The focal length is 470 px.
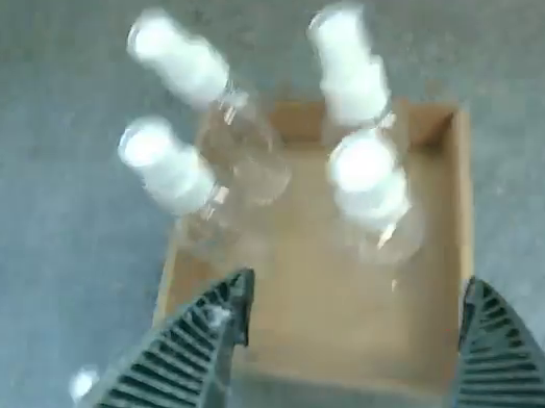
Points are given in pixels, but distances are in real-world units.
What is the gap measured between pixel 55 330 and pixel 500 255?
26.7 cm

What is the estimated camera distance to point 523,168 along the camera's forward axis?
276 millimetres

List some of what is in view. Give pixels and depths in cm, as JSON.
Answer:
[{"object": "box", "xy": [313, 300], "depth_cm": 27.0}]

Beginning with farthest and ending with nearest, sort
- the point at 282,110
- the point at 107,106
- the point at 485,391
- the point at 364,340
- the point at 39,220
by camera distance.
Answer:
1. the point at 107,106
2. the point at 39,220
3. the point at 282,110
4. the point at 364,340
5. the point at 485,391

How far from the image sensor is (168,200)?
0.606ft

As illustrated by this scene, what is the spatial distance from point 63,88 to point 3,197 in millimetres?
95

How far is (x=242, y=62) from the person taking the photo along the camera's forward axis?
35.5 cm

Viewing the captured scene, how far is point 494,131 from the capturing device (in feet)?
0.95

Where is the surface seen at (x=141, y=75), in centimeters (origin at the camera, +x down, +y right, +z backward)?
(-9.9, -10.1, -37.0)

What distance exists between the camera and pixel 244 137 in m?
0.24

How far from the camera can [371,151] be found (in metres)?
0.13

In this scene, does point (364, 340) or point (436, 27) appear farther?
point (436, 27)

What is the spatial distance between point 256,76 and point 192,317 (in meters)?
0.27

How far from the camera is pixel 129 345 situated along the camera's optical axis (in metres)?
0.28

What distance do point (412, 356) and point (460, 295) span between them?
49mm

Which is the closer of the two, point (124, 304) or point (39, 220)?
point (124, 304)

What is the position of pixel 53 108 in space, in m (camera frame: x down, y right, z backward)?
(-0.073, -0.167, -0.373)

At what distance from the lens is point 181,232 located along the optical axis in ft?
0.86
